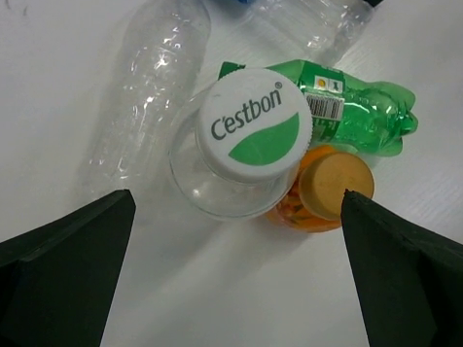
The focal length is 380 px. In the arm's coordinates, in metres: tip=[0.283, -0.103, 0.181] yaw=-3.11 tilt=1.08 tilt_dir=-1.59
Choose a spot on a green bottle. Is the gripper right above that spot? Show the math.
Green bottle: pixel (365, 116)
Where the gripper would land: (233, 200)
Gap right in the picture: about 0.108 m
Gap up in the picture: about 0.075 m
Picture right, in the arm's axes = (cos(yaw), sin(yaw)) = (cos(-3.11), sin(-3.11)) = (-1.000, -0.032)
Picture up, in the arm's axes = (-sin(yaw), cos(yaw)) = (0.032, -1.000)
Move = gap right * picture right + gap up * picture up = 0.108 * (-1.000, -0.032) + 0.075 * (0.032, -1.000) = (-0.106, -0.078) m
New position = tip + move = (0.283, -0.103) + (-0.106, -0.078) = (0.177, -0.181) m
Length of the move = sqrt((-0.106)^2 + (-0.078)^2) = 0.132 m
Lined up (within 0.02 m)? 0.132 >= 0.02, so no
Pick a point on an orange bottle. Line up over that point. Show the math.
Orange bottle: pixel (330, 171)
Where the gripper would land: (233, 200)
Gap right in the picture: about 0.060 m
Gap up in the picture: about 0.022 m
Picture right, in the arm's axes = (cos(yaw), sin(yaw)) = (cos(-3.11), sin(-3.11)) = (-1.000, -0.032)
Picture up, in the arm's axes = (-sin(yaw), cos(yaw)) = (0.032, -1.000)
Move = gap right * picture right + gap up * picture up = 0.060 * (-1.000, -0.032) + 0.022 * (0.032, -1.000) = (-0.059, -0.024) m
New position = tip + move = (0.283, -0.103) + (-0.059, -0.024) = (0.224, -0.127) m
Length of the move = sqrt((-0.059)^2 + (-0.024)^2) = 0.064 m
Lined up to begin with (within 0.02 m)? 0.064 >= 0.02, so no
